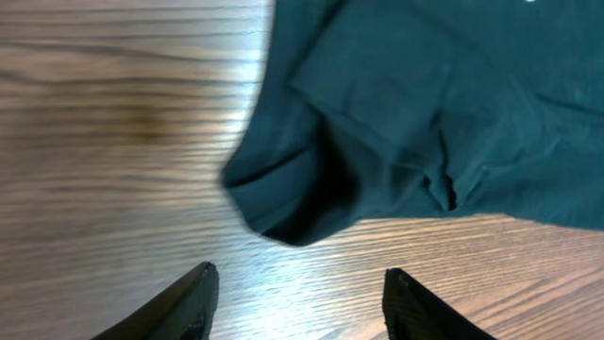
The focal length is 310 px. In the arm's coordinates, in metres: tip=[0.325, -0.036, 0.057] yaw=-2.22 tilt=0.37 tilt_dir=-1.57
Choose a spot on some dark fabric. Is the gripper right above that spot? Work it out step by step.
Dark fabric: pixel (428, 117)
Spot straight below the gripper: (263, 205)
Gap right in the image ≈ 0.096 m
Gap up in the image ≈ 0.044 m
Image right, in the arm's axes = (cos(yaw), sin(yaw)) = (cos(-2.22), sin(-2.22)) = (-0.605, -0.797)
Image up, in the arm's axes = (-sin(yaw), cos(yaw)) = (0.797, -0.605)
Move = gap right × image right + gap up × image up = 0.096 × (-0.605, -0.797) + 0.044 × (0.797, -0.605) = (-0.023, -0.103) m
New position = tip + move = (0.325, -0.036) + (-0.023, -0.103) = (0.302, -0.139) m
Distance to move = √((-0.023)² + (-0.103)²) = 0.106 m
Lined up (within 0.02 m)? 0.106 ≥ 0.02, so no
